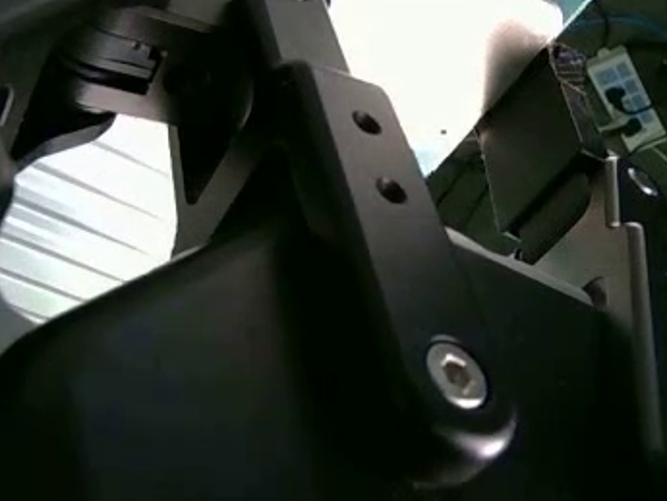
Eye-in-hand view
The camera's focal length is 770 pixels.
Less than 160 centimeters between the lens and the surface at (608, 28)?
Yes.
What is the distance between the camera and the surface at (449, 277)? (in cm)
Roughly 8.0 centimeters.
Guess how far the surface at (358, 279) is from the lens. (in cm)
Roughly 7.4 centimeters.
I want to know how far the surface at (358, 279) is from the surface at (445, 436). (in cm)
Roughly 1.7 centimeters.
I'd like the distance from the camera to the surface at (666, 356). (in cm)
Roughly 9.1 centimeters.
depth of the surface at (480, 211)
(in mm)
Roughly 1562 millimeters.
